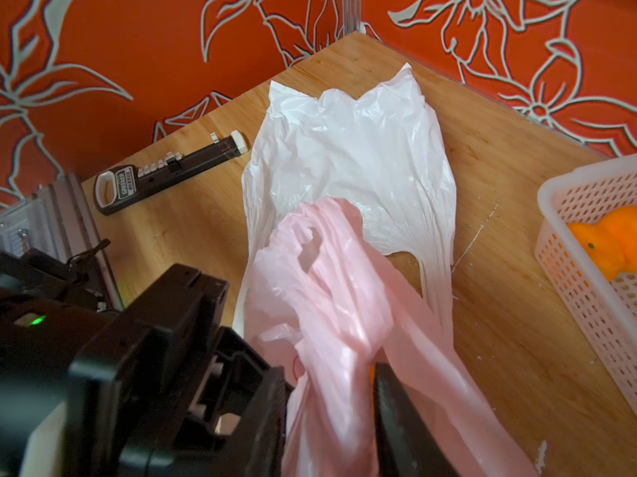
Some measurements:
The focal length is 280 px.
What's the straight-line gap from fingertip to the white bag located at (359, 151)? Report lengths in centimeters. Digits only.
42.3
